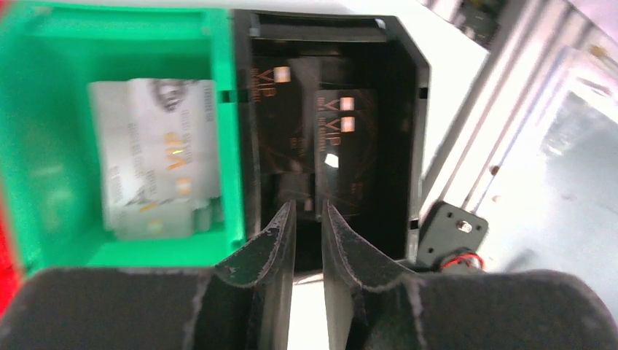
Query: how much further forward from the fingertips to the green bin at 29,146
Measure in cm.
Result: 4.1 cm.
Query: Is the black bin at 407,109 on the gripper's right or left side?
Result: right
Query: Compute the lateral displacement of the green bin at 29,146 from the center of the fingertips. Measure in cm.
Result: 15.5 cm to the left, roughly.
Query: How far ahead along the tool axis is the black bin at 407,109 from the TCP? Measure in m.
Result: 0.083 m along the approach axis.
